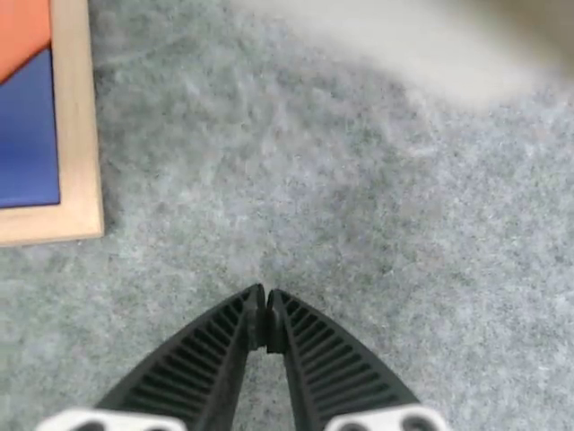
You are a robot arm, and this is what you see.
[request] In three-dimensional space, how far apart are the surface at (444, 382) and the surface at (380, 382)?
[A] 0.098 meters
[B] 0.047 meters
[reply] A
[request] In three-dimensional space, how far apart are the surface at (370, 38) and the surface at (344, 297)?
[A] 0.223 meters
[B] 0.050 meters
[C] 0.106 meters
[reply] C
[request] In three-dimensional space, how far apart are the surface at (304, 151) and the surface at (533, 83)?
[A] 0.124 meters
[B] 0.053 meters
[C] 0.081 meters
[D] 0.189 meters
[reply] A
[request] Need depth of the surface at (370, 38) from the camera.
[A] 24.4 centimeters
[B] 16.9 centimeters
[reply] B
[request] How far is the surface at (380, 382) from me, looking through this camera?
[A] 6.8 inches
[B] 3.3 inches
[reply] B
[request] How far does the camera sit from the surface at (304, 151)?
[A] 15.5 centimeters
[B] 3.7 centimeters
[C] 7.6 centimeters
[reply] A
